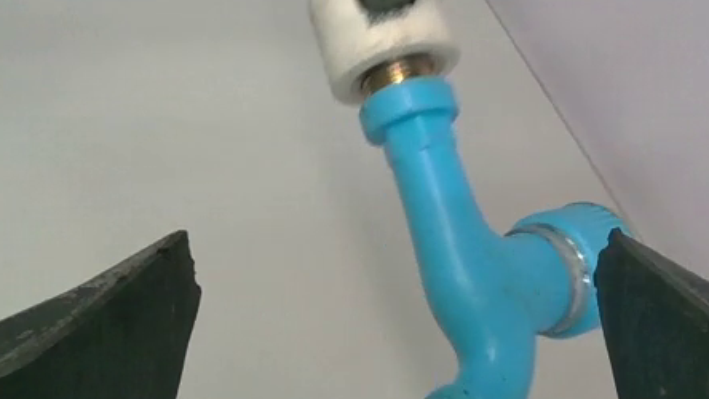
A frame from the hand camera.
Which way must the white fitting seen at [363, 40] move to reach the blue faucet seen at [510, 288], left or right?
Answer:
right
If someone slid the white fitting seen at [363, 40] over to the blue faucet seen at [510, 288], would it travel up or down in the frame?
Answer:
down
